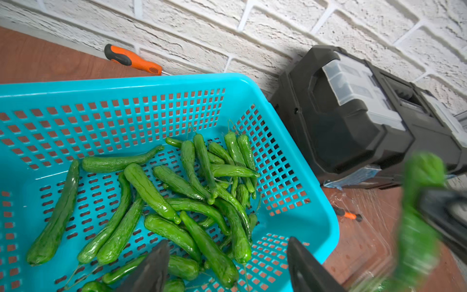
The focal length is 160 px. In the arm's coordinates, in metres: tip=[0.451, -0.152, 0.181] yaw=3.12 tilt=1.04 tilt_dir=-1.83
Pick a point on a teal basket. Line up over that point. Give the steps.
Teal basket: at (151, 81)
Spot straight below the gripper: (191, 246)
Offset right in the image ≈ -0.078 m
Offset up in the image ≈ 0.154 m
Image right, in the arm's axes = (cos(yaw), sin(yaw)) = (cos(3.12), sin(3.12)) = (-1.000, 0.022)
Image up, in the arm's axes = (-sin(yaw), cos(yaw)) = (-0.022, -1.000)
Move = offset right · image right + offset up · image up = -0.078 · (-1.000, 0.022) + 0.154 · (-0.022, -1.000) = (0.075, -0.156) m
New position = tip + move = (0.451, -0.152) + (0.075, -0.156) = (0.526, -0.308) m
Length of the move = √(0.075² + (-0.156)²) = 0.173 m
Lined up already (within 0.02 m)? 0.173 ≥ 0.02, so no
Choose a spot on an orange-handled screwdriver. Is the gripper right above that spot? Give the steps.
Orange-handled screwdriver: at (133, 59)
Spot straight below the gripper: (191, 246)
Offset right in the image ≈ -0.142 m
Offset up in the image ≈ 0.292 m
Image right, in the arm's axes = (cos(yaw), sin(yaw)) = (cos(3.12), sin(3.12)) = (-1.000, 0.022)
Image up, in the arm's axes = (-sin(yaw), cos(yaw)) = (-0.022, -1.000)
Move = offset right · image right + offset up · image up = -0.142 · (-1.000, 0.022) + 0.292 · (-0.022, -1.000) = (0.136, -0.295) m
New position = tip + move = (0.451, -0.152) + (0.136, -0.295) = (0.587, -0.447) m
Length of the move = √(0.136² + (-0.295)²) = 0.325 m
Lined up (within 0.02 m)? 0.325 ≥ 0.02, so no
